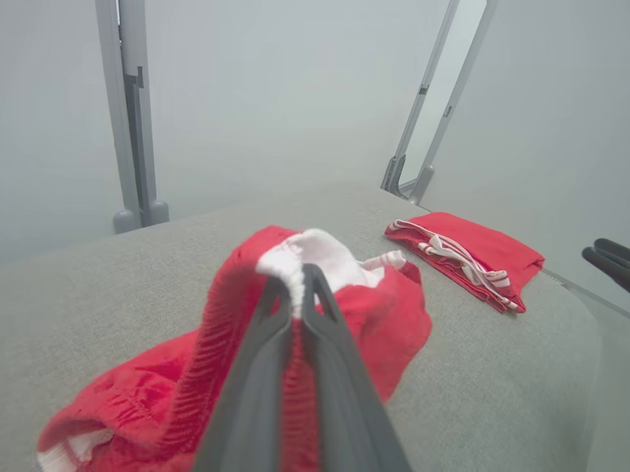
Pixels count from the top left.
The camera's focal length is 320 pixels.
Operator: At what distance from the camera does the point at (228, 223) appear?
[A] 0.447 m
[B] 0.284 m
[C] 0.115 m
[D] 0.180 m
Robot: [A]
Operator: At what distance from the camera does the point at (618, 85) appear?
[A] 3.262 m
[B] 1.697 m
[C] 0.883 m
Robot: [C]
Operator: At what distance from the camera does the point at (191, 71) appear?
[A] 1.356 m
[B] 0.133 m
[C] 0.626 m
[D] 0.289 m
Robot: [C]
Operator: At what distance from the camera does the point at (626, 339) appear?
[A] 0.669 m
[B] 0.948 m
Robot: [B]
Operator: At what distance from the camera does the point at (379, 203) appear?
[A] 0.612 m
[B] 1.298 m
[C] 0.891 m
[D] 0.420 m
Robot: [A]
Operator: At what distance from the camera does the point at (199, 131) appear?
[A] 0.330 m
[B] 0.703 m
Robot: [B]
